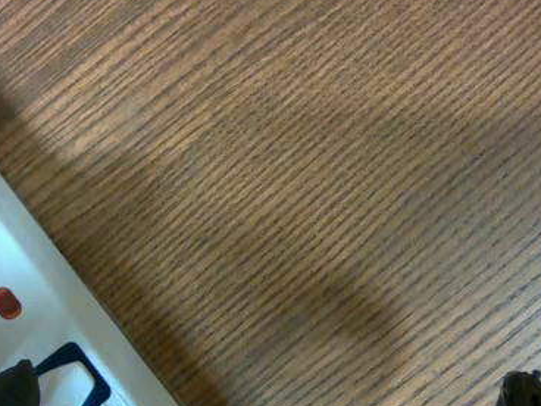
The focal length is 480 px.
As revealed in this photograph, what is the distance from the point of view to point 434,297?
4.71 inches

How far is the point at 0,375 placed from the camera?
8.3 centimetres

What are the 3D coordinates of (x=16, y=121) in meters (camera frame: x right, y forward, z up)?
(-0.069, 0.129, 0.022)

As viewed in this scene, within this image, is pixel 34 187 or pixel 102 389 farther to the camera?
pixel 34 187

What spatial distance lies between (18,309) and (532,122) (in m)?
0.131

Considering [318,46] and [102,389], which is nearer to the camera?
[102,389]

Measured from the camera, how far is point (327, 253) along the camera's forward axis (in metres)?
0.122

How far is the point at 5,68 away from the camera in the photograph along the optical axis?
13.0 centimetres

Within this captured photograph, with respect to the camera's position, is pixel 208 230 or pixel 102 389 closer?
pixel 102 389

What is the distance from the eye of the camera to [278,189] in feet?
0.406

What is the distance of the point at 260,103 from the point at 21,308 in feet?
0.248

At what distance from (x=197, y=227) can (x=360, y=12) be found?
7.0cm

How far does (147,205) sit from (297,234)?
0.132 feet

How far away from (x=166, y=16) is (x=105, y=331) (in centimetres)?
8.3

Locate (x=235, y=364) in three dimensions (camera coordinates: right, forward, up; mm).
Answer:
(-9, 122, -42)

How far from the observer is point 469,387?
0.386 feet

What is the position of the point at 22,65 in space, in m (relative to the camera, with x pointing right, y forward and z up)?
(-0.068, 0.130, 0.037)

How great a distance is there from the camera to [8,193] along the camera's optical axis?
0.122 m

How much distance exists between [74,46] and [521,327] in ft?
0.452

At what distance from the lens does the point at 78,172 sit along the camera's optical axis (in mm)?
128

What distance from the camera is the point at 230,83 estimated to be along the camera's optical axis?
0.126 metres
